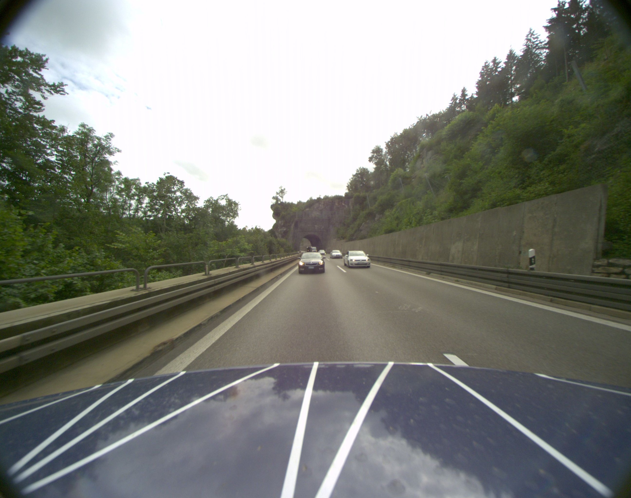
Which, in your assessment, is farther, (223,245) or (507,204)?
(223,245)

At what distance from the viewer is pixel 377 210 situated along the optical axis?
4471 cm

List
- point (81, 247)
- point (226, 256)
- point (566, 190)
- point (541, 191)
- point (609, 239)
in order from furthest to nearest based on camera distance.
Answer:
point (226, 256) > point (81, 247) > point (541, 191) > point (566, 190) > point (609, 239)

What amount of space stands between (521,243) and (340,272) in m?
9.80

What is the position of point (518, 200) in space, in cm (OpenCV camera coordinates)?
(981, -246, 1077)

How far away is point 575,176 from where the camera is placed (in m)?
8.65

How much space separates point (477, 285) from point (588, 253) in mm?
3457

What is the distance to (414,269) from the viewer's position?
1448 cm

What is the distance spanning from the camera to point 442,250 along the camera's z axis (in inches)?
484

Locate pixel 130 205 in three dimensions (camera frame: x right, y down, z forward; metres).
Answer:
(-25.43, -6.33, 30.25)

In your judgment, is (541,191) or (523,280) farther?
(541,191)

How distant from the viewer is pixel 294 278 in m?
13.3

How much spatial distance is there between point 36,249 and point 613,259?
17290mm

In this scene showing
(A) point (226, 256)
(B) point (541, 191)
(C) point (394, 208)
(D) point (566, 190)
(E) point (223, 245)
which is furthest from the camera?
(C) point (394, 208)

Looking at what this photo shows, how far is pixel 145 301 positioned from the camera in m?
3.93

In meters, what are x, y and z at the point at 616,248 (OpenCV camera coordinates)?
(8.58, -0.09, 6.34)

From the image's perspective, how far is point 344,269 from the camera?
17.9 metres

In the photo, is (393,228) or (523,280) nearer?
(523,280)

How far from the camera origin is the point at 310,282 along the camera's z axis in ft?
36.6

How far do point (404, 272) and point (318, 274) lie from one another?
580 cm

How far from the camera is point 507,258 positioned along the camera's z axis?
7958 mm

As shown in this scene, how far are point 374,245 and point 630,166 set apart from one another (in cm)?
2098

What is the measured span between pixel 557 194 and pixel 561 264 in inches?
203
